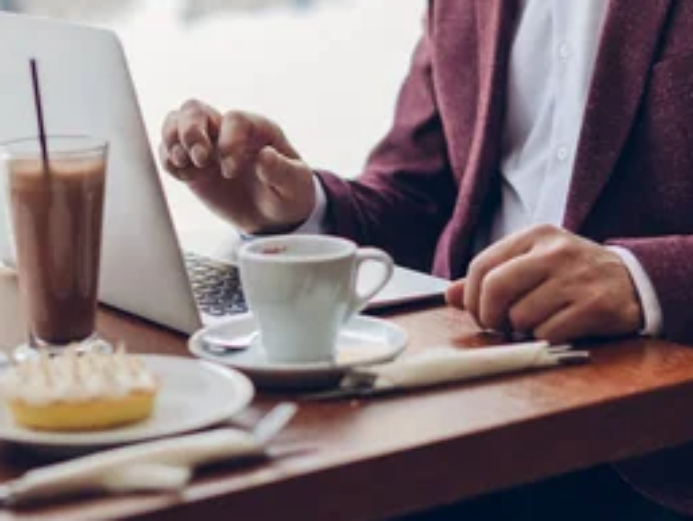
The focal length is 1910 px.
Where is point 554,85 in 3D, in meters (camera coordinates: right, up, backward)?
(0.19, 0.16, -1.72)

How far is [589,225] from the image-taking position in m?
1.60

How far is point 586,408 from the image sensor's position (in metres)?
1.17

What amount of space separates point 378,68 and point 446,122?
62cm

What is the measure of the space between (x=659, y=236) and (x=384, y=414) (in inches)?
18.2

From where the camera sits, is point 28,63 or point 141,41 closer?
point 28,63

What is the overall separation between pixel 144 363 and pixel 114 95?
0.65 ft

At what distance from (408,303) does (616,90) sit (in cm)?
27

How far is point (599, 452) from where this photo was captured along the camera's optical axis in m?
1.19

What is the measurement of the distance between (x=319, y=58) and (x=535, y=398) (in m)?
1.24

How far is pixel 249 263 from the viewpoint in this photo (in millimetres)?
1241

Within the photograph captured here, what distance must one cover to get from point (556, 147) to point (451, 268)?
0.17 metres

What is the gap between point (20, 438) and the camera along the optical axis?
1.09m

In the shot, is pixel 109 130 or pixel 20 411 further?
pixel 109 130

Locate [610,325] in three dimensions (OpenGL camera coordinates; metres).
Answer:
(0.18, -0.04, -1.34)

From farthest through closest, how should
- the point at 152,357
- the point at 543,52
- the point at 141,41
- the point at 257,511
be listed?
the point at 141,41
the point at 543,52
the point at 152,357
the point at 257,511

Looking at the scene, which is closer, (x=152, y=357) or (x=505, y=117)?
(x=152, y=357)

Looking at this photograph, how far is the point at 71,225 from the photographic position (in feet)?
4.14

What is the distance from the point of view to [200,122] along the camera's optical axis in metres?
1.59

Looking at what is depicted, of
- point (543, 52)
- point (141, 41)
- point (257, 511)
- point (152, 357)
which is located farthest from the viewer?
point (141, 41)

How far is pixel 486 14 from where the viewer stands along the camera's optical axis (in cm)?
178

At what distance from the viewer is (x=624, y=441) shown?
120 centimetres

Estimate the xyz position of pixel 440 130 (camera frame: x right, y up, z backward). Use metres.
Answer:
(0.09, 0.13, -1.89)
